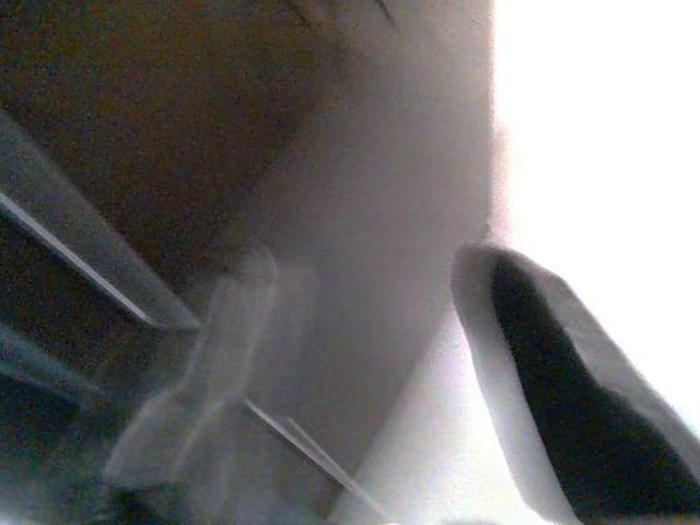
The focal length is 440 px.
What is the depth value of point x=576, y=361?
About 65 millimetres
